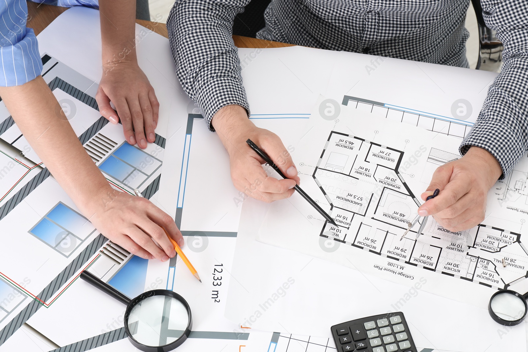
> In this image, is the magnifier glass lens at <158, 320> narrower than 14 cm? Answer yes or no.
Yes
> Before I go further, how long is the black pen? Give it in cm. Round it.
Approx. 18 cm
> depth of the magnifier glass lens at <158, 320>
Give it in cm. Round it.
Approx. 76 cm
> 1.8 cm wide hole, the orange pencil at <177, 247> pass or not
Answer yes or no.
Yes
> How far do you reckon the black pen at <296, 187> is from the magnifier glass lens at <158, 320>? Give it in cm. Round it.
Approx. 27 cm
